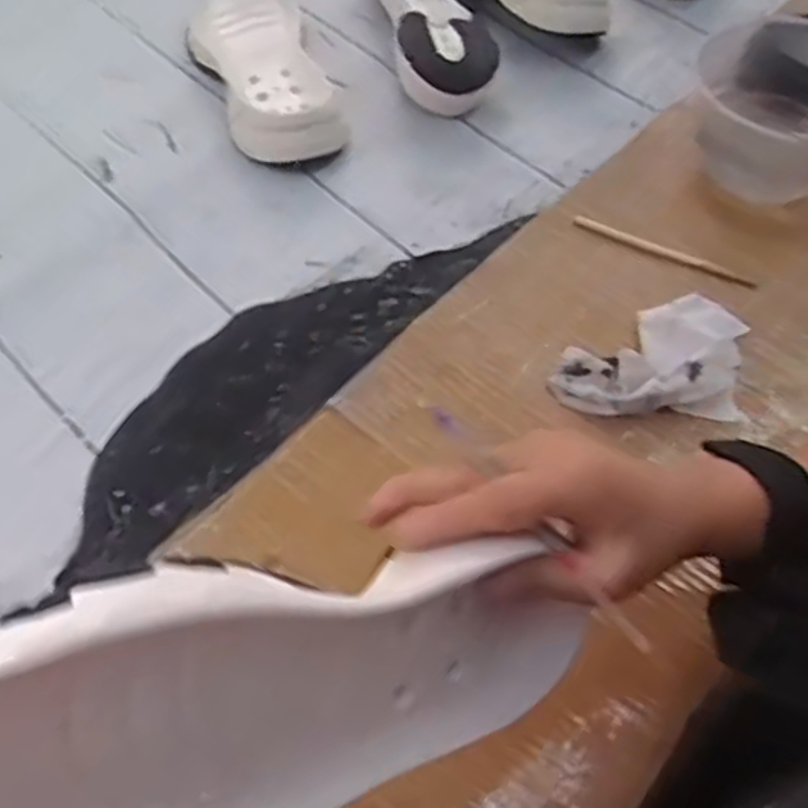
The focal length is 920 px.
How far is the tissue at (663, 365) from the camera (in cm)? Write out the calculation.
Edge pixels: (562, 352), (741, 360)
True size ~ 11.2 cm
Apparent size = sqrt((741 - 562)**2 + (360 - 352)**2) = 179 px
Distance from the camera = focal length * true size / apparent size = 920 * 11.2 / 179 = 57.6 cm
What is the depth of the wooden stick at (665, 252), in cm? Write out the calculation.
Edge pixels: (572, 220), (756, 285)
True size ~ 13.5 cm
Apparent size = sqrt((756 - 572)**2 + (285 - 220)**2) = 195 px
Distance from the camera = focal length * true size / apparent size = 920 * 13.5 / 195 = 63.7 cm
